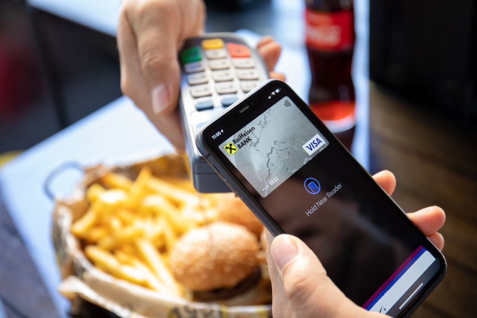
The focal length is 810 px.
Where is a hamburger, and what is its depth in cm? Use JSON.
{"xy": [220, 264], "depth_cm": 80.5}
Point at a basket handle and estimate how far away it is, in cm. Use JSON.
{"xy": [57, 173], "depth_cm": 101.9}
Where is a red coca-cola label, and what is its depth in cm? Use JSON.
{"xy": [329, 30], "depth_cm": 91.7}
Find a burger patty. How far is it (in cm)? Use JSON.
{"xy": [229, 291], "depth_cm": 81.7}
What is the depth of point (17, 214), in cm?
96.2
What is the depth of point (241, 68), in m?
0.77
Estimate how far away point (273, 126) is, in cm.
64.7
